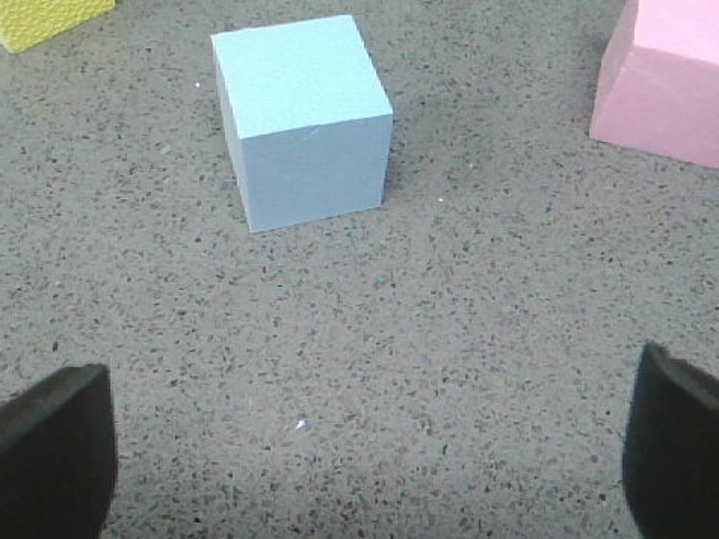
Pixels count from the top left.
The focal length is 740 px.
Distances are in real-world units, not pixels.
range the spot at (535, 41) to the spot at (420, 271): 16.5 centimeters
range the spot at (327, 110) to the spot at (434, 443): 13.0 centimeters
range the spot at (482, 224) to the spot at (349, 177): 6.6 centimeters
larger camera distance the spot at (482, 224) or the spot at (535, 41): the spot at (535, 41)
